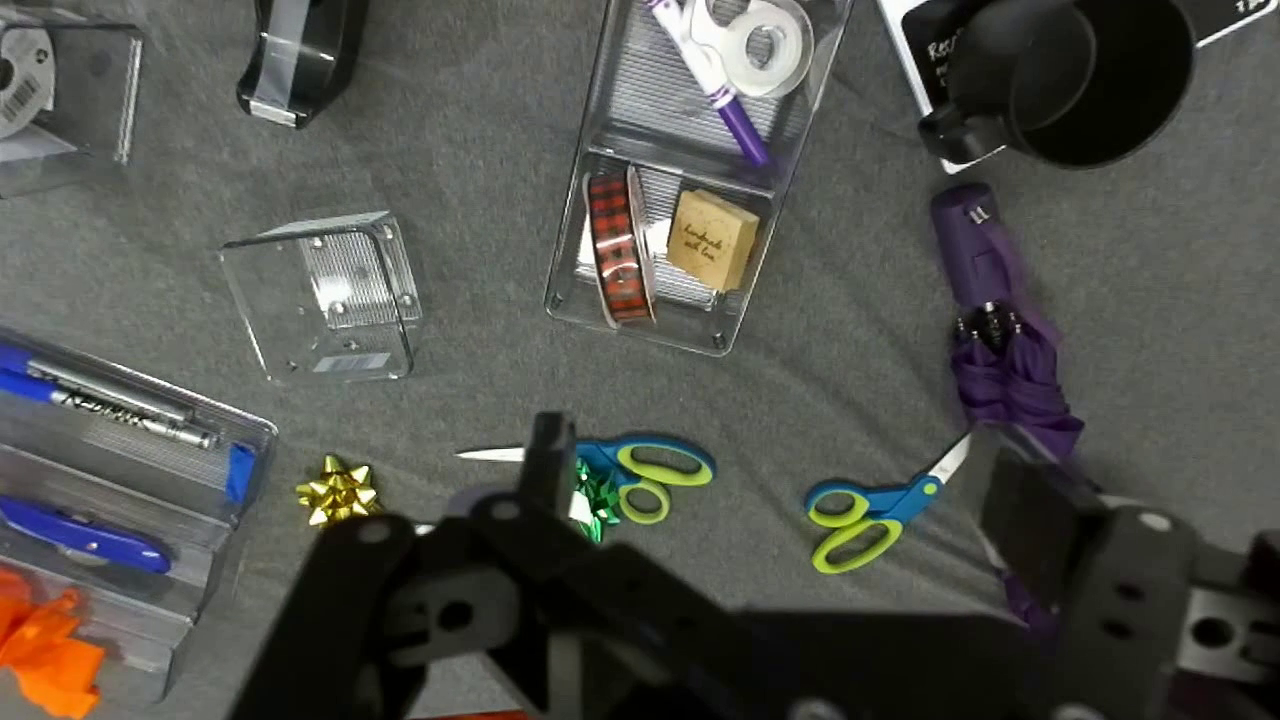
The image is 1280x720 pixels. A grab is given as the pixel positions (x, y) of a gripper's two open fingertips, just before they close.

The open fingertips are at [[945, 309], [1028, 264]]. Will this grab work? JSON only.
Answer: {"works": true}

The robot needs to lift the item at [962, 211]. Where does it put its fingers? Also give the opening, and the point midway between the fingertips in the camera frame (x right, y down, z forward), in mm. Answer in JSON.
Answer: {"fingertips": [[943, 370], [1067, 332]], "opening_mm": 85, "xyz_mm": [257, -9, 517]}

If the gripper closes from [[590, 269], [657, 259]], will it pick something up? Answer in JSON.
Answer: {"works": true}

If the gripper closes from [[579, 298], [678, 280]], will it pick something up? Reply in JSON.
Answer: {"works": true}

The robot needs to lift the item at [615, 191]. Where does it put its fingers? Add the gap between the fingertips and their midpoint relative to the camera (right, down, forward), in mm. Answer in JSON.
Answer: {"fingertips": [[583, 257], [661, 244]], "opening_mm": 49, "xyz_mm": [-11, -69, 449]}

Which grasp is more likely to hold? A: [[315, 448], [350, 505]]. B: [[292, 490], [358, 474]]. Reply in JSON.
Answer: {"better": "A", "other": "finger_hits_object"}

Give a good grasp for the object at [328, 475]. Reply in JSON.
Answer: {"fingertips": [[311, 447], [351, 507]]}

